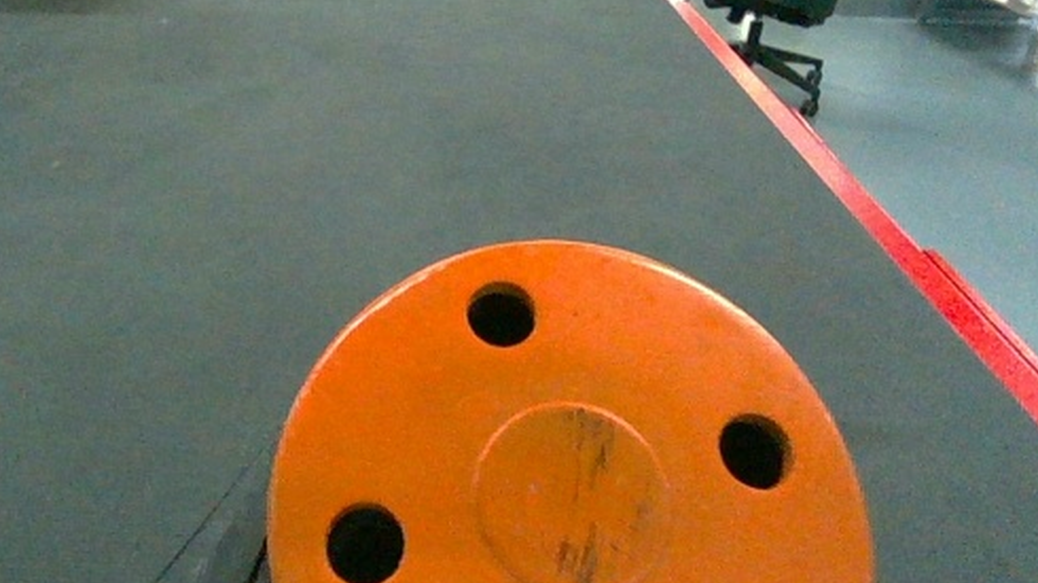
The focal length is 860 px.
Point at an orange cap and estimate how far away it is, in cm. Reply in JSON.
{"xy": [573, 495], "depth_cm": 6.5}
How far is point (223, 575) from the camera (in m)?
0.069
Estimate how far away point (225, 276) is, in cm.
54.5
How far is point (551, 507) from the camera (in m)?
0.065
